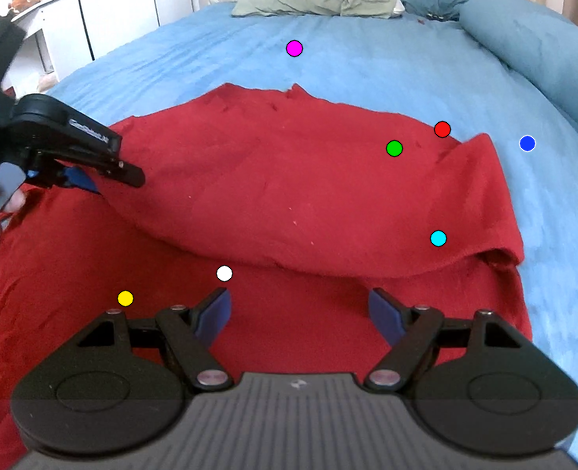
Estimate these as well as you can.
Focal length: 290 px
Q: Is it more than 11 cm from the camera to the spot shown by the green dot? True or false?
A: true
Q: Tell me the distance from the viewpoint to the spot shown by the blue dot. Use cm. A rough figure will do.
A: approximately 25 cm
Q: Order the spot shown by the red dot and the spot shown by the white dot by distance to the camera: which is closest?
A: the spot shown by the white dot
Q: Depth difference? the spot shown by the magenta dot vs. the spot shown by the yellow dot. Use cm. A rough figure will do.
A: approximately 36 cm
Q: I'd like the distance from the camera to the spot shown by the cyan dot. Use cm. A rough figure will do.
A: approximately 18 cm
